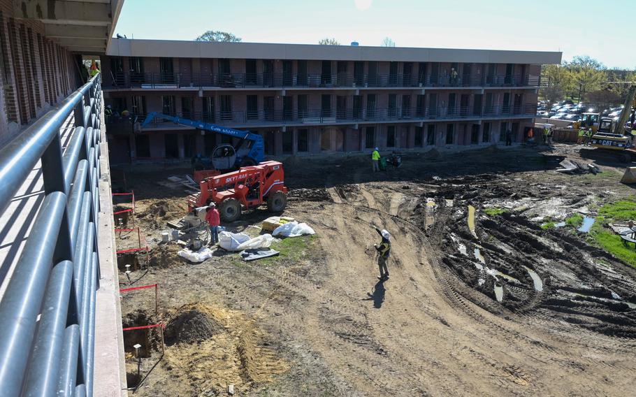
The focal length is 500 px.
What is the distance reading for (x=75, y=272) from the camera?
190 centimetres

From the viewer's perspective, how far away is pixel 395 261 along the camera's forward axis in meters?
18.2

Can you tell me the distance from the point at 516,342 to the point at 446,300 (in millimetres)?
2788

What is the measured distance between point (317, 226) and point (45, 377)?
67.6 feet

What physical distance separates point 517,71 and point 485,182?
2006 centimetres

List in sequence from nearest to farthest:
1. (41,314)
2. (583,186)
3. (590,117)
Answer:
(41,314)
(583,186)
(590,117)

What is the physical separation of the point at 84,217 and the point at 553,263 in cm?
1873

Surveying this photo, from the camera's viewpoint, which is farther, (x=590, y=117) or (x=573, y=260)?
(x=590, y=117)

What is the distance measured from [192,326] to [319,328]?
3259 mm

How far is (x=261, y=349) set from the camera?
12.0 m

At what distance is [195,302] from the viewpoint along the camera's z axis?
14.1 meters

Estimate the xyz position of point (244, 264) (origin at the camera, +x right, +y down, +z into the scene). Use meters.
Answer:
(-2.54, 2.27, 17.06)

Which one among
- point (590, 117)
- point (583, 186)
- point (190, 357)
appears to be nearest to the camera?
point (190, 357)

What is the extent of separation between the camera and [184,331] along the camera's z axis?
40.7ft

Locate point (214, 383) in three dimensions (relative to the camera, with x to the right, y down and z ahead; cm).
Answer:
(-222, 395, 1060)

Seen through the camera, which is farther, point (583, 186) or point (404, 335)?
point (583, 186)

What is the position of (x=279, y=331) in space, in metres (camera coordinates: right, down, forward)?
(-0.99, 3.45, 12.85)

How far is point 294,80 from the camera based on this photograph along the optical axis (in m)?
38.0

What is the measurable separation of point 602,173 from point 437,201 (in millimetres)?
15521

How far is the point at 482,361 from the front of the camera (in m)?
11.9

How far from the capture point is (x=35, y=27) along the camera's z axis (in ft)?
36.4

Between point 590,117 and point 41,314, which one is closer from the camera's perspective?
point 41,314

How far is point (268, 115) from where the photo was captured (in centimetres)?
3797
